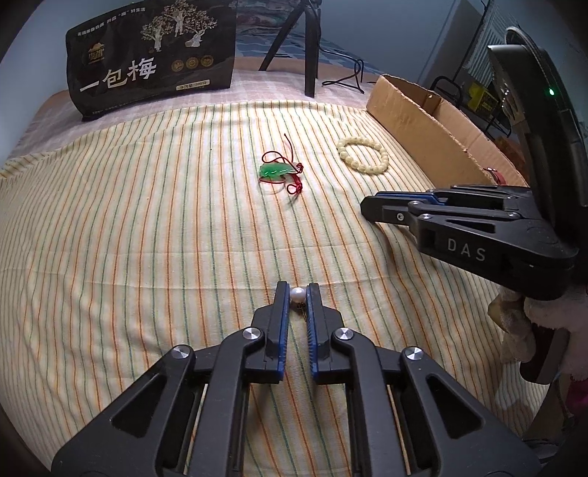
Q: What's farther from the viewpoint: the point at (163, 281) or the point at (398, 178)?
A: The point at (398, 178), it's more distant.
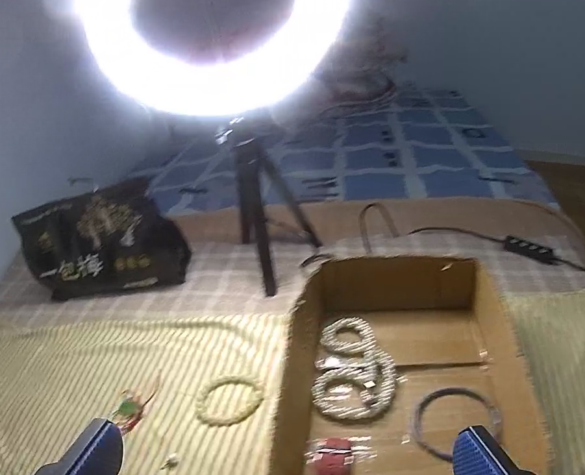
Q: What's farther from the viewpoint: the point at (324, 106) or the point at (340, 250)?
A: The point at (324, 106), it's more distant.
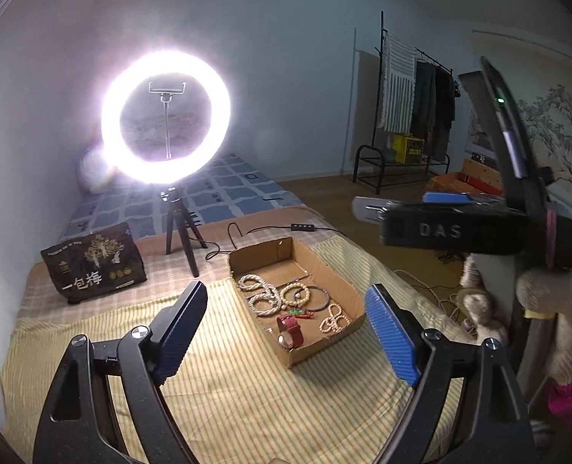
Q: What's farther from the viewpoint: the point at (375, 97) or the point at (162, 217)?
A: The point at (375, 97), it's more distant.
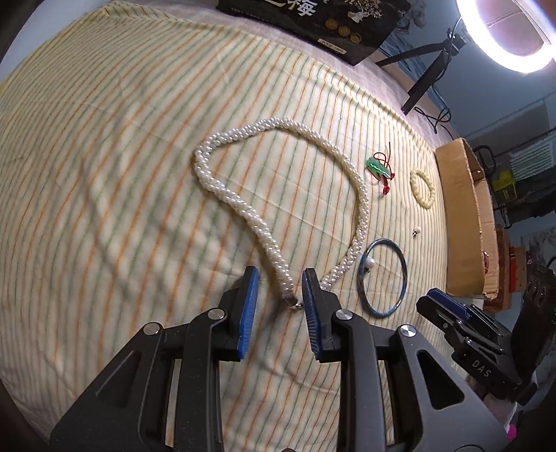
Q: What's farther from the viewpoint: the point at (428, 300) or the point at (414, 120)?
A: The point at (414, 120), it's more distant.
